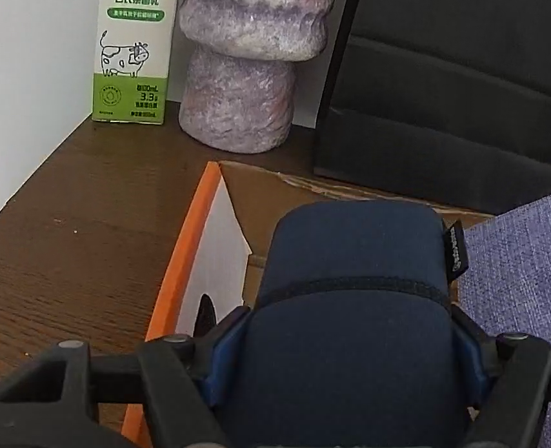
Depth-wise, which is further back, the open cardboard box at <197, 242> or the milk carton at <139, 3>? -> The milk carton.
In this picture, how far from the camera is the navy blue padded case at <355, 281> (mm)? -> ~121 millimetres.
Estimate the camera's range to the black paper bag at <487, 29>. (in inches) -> ~13.6 inches.
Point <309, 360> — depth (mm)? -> ~106 millimetres.
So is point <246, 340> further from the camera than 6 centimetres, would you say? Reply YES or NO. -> YES.
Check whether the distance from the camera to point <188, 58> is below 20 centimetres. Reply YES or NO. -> NO.
